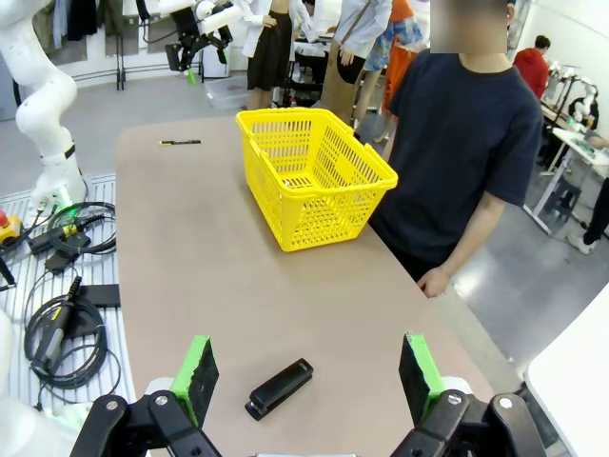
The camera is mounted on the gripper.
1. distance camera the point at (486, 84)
~667 millimetres
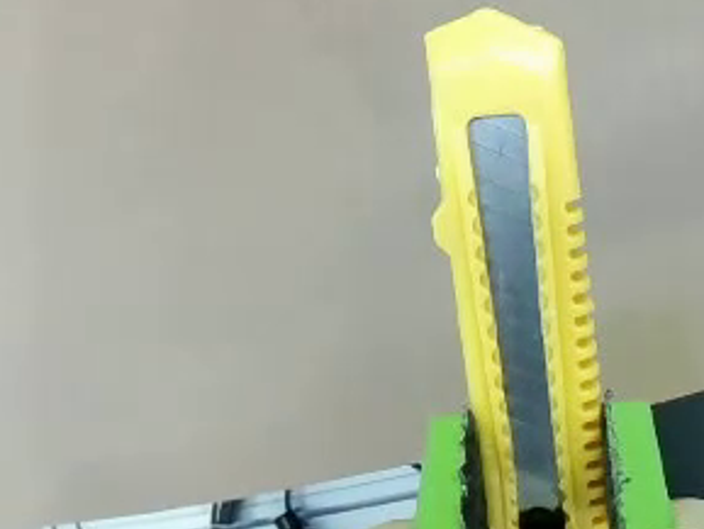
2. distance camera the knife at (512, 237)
~130 millimetres
